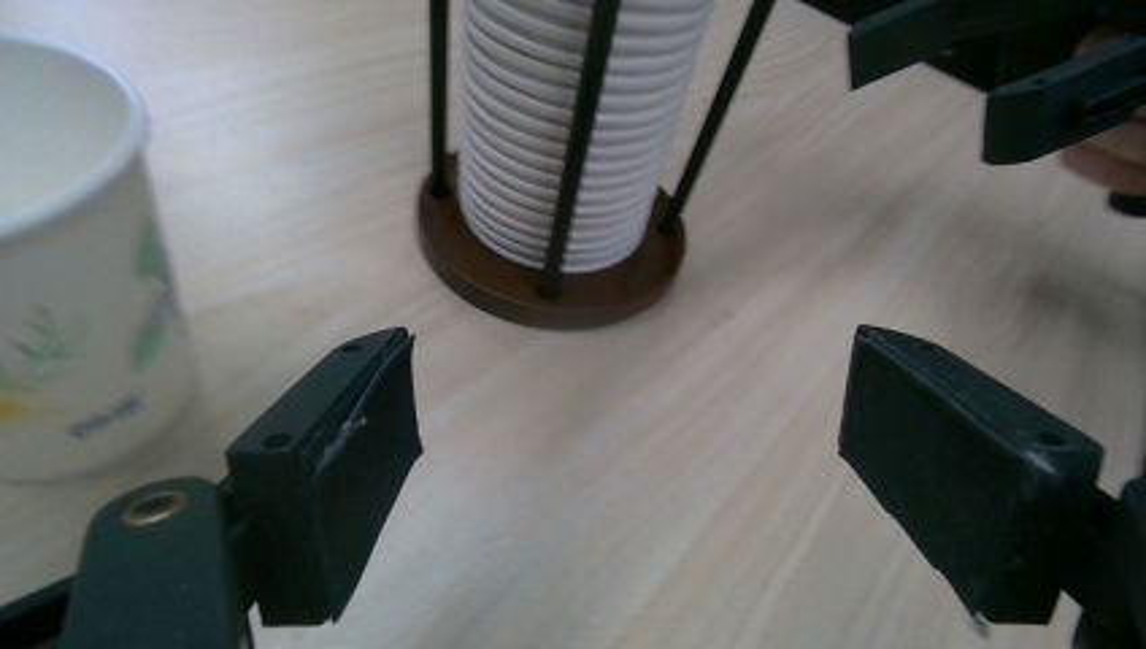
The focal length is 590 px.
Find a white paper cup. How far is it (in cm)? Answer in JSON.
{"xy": [98, 371], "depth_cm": 12.3}
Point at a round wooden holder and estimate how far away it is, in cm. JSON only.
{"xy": [609, 293], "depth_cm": 20.9}
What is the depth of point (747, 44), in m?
0.18
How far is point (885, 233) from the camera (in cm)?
29.9
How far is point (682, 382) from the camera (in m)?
0.20
